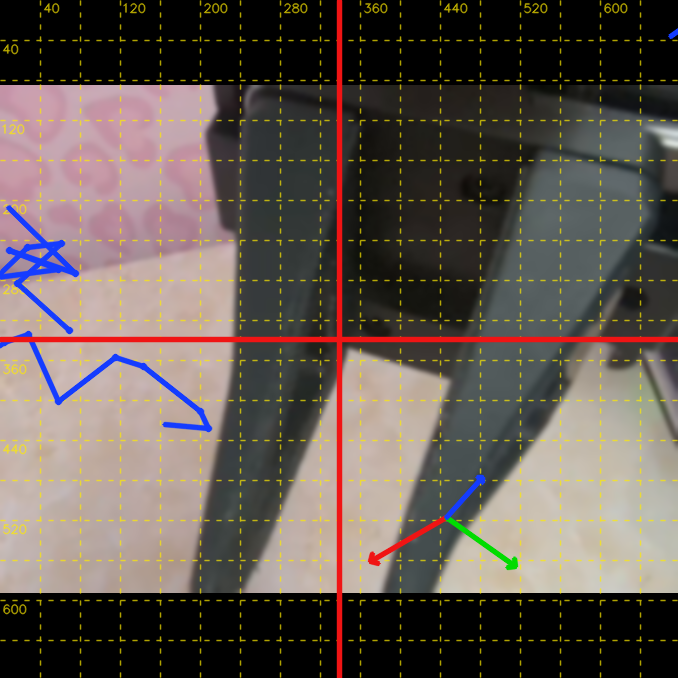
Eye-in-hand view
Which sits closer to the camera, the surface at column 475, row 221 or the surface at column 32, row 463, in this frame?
surface at column 475, row 221
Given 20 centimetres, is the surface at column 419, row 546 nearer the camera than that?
Yep
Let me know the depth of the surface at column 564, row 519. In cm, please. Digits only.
41.7
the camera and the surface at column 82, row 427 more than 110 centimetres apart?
Nope
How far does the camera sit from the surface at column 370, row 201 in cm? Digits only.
13.5
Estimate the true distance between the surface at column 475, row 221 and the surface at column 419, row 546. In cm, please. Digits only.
5.9
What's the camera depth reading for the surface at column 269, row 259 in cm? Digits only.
11.3
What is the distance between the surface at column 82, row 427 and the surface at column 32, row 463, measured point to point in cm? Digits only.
4.7
